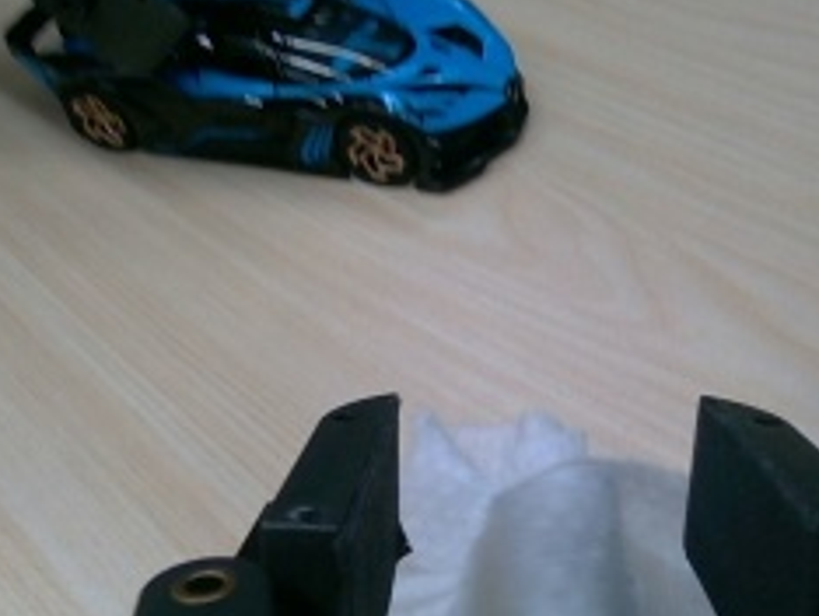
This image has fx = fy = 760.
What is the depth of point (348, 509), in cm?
7.0
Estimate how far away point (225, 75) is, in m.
0.213
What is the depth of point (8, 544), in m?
0.153
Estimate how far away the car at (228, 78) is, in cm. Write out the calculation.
True span: about 14.6 cm
Edge pixels: (27, 66), (523, 96)
Span in the image = sqrt((523 - 27)^2 + (96 - 66)^2) = 497 px
Depth = focal length * true span / span in the image = 760 * 14.6 / 497 = 22.3 cm
